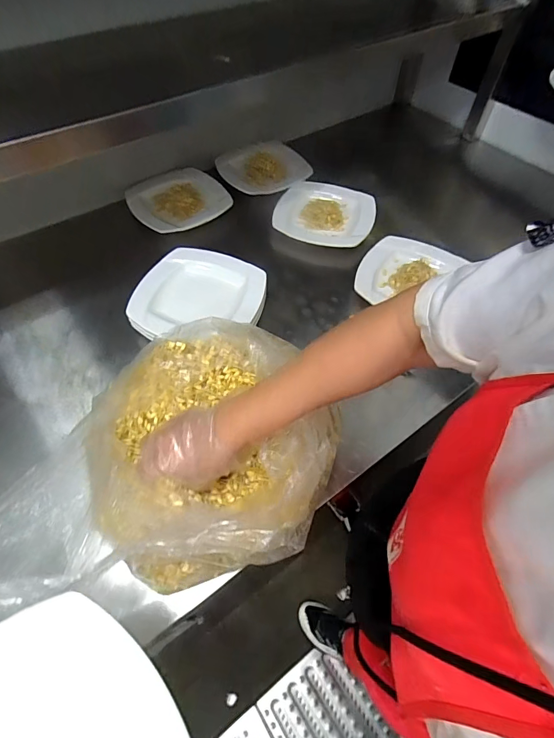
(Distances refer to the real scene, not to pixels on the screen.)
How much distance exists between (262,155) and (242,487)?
706 millimetres

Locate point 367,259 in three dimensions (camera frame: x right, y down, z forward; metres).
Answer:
(0.171, -0.209, 0.732)

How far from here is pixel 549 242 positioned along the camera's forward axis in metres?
0.26

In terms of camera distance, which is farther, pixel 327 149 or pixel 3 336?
pixel 327 149

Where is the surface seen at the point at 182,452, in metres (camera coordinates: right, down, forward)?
(-0.098, 0.085, 0.403)

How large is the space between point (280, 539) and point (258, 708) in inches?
35.47

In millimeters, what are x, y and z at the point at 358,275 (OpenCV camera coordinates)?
(154, -180, 732)

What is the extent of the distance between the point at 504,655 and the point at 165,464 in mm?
313

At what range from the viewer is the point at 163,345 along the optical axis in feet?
1.70

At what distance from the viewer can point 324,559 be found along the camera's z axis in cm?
112.4

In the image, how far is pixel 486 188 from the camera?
96.8cm

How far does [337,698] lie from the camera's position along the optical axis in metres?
1.00

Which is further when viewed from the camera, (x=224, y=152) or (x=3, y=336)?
(x=224, y=152)

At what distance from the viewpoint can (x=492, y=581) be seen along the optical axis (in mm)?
208

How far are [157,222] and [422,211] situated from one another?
0.67 m

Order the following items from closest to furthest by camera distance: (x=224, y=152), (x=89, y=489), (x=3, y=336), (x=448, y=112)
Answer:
(x=89, y=489)
(x=3, y=336)
(x=224, y=152)
(x=448, y=112)

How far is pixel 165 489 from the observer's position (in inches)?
16.93

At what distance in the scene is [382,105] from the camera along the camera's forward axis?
923mm

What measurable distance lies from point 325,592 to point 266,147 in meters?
1.14

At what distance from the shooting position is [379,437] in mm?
573

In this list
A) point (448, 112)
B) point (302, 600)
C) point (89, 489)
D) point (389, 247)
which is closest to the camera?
point (89, 489)

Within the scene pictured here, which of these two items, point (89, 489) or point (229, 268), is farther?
point (229, 268)

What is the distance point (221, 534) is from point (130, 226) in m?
0.65
